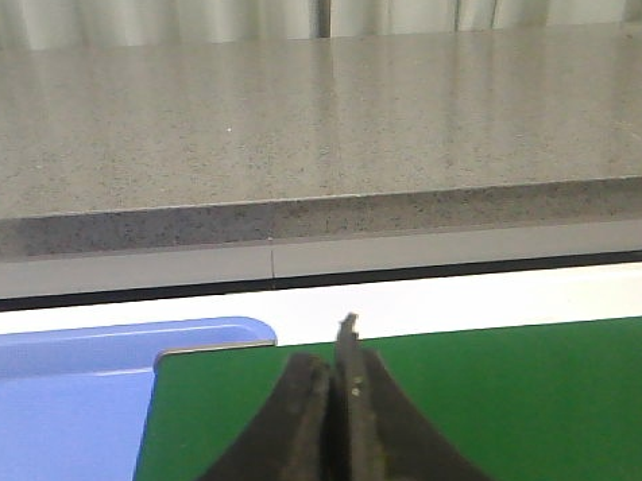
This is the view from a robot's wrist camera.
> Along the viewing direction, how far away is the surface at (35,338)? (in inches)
20.7 inches
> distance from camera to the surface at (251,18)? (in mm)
1120 millimeters
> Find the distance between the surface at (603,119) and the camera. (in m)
0.732 meters
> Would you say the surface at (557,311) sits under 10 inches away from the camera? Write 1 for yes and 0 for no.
0
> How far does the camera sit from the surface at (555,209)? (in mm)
610 millimeters
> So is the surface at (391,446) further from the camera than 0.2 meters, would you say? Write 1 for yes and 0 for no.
0
